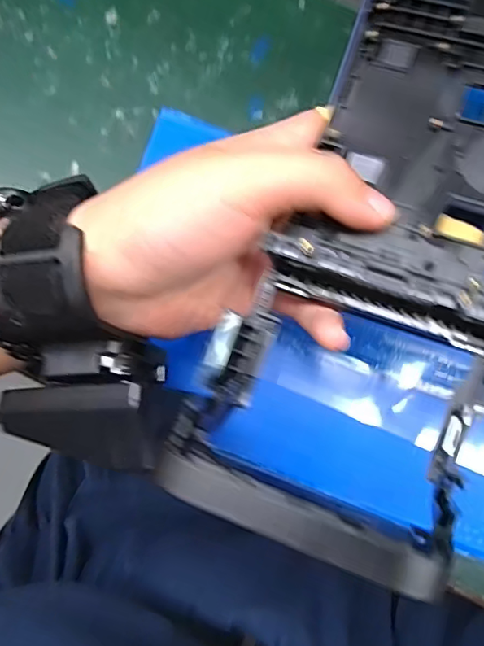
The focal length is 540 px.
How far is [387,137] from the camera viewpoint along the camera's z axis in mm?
177

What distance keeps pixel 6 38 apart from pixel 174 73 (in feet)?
0.31

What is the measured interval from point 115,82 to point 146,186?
0.541 feet

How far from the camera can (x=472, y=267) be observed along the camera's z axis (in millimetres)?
162

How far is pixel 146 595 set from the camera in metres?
0.32

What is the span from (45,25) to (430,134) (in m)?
0.24

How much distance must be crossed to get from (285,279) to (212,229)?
0.03 m

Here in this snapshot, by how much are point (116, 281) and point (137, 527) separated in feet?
0.78

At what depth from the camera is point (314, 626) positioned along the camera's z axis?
313 mm

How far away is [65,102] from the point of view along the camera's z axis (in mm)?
301

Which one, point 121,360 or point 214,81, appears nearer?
point 121,360

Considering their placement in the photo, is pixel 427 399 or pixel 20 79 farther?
pixel 20 79

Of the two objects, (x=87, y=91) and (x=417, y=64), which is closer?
(x=417, y=64)

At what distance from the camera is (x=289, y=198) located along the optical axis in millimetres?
157

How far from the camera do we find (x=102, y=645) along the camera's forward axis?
201mm

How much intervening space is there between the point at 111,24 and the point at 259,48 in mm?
84

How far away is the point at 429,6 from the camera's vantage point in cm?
17.9

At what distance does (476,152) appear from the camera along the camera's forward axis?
16.9 centimetres

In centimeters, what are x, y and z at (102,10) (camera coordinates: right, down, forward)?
(-7.7, -17.5, 31.0)

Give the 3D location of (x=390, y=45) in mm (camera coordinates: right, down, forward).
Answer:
(51, -95, 180)

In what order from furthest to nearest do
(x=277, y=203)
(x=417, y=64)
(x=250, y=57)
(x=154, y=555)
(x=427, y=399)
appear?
1. (x=154, y=555)
2. (x=250, y=57)
3. (x=427, y=399)
4. (x=417, y=64)
5. (x=277, y=203)

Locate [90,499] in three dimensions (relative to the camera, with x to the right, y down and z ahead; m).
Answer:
(-0.102, 0.121, 0.381)

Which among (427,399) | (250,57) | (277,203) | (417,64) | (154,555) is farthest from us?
(154,555)
